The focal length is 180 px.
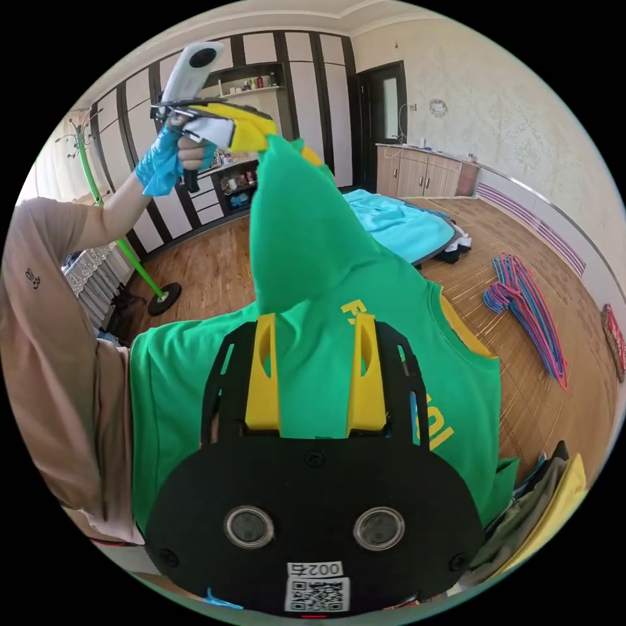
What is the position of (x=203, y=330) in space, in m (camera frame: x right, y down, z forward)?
(-0.230, 0.032, 0.334)

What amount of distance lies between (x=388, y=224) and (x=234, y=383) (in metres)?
0.72

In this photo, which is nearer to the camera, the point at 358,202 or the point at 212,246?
the point at 358,202

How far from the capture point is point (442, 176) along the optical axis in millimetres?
1196

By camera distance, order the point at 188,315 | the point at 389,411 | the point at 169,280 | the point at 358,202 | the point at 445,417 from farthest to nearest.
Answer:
the point at 169,280, the point at 188,315, the point at 358,202, the point at 445,417, the point at 389,411

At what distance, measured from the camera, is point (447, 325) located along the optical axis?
344mm

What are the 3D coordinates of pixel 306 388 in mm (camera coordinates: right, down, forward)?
(-15, 127, 300)

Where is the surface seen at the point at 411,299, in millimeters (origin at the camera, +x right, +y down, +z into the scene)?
(228, -38, 392)

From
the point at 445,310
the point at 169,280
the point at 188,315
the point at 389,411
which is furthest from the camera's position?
the point at 169,280

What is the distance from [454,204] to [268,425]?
1.69 m

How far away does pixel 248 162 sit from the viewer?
2.19 m

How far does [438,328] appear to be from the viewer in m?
0.35

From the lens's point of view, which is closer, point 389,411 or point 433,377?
point 389,411

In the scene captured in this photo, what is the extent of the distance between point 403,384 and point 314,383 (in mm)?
254

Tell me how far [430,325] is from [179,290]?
6.621ft

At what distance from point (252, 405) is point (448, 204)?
1609 millimetres

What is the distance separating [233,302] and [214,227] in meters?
2.08

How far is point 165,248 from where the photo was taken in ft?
7.89

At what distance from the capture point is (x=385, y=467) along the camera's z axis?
4.0 centimetres

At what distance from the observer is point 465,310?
1.253 feet

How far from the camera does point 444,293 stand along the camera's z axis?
0.42 m

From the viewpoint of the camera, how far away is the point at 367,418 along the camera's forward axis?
6.0 cm

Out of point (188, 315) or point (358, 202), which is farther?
point (188, 315)
